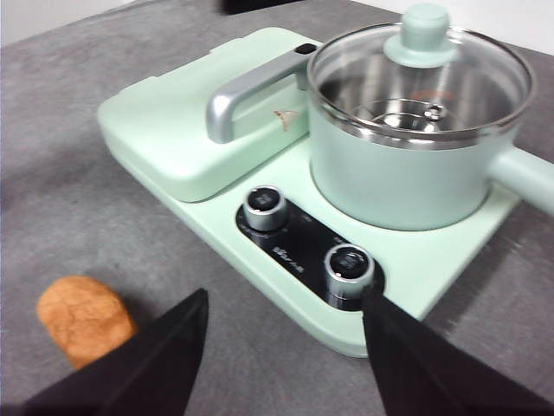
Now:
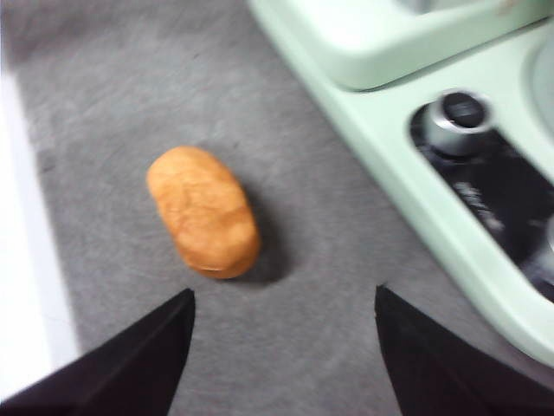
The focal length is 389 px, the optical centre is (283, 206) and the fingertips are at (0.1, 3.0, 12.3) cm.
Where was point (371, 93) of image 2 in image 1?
[206, 202]
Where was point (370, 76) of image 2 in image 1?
[202, 190]
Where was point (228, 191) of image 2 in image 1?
[105, 302]
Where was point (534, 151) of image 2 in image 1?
[321, 213]
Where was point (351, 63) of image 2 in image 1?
[186, 184]
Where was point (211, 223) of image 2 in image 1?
[94, 330]
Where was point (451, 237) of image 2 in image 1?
[273, 286]
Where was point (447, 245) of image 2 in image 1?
[273, 294]
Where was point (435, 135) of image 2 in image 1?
[252, 220]
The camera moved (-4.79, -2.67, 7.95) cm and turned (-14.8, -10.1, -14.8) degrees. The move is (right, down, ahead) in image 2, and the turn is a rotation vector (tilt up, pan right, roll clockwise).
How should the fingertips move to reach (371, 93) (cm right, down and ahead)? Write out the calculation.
Match in image 1: (206, 202)
Lens distortion: small
Without the rotation = (206, 202) rotated by (14.8, 10.1, 14.8) degrees = (290, 89)
Shift in x = 290 - 371 = -81 px
Pixels from centre = 290 - 283 = 7 px
Depth = (focal length * move right - pixels from centre * move ahead) / shift = (389 * (-4.79) - 7 * 7.95) / (-81) = (-1863.31 - 55.65) / (-81) = -1918.96 / (-81) = 23.7 cm
Right of the camera = (x - centre x) * depth / focal length = (371 - 283) * 23.7 / 389 = 5.4 cm
Down from the camera = (y - centre y) * depth / focal length = (93 - 206) * 23.7 / 389 = -6.9 cm
From the fingertips = (right, down, depth) - fingertips = (5.4, -6.9, 23.7) - (0.1, 3.0, 12.3) = (5.3, -9.9, 11.4) cm
Between the fingers? no
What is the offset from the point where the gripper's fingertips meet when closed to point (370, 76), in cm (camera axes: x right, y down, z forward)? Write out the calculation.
Match in image 1: (202, 190)
Lens distortion: small
Without the rotation = (202, 190) rotated by (14.8, 10.1, 14.8) degrees = (289, 76)
Shift in x = 289 - 370 = -81 px
Pixels from centre = 289 - 283 = 6 px
Depth = (focal length * move right - pixels from centre * move ahead) / shift = (389 * (-4.79) - 6 * 7.95) / (-81) = (-1863.31 - 47.7) / (-81) = -1911.01 / (-81) = 23.6 cm
Right of the camera = (x - centre x) * depth / focal length = (370 - 283) * 23.6 / 389 = 5.3 cm
Down from the camera = (y - centre y) * depth / focal length = (76 - 206) * 23.6 / 389 = -7.9 cm
From the fingertips = (right, down, depth) - fingertips = (5.3, -7.9, 23.6) - (0.1, 3.0, 12.3) = (5.2, -10.9, 11.3) cm
Between the fingers? no
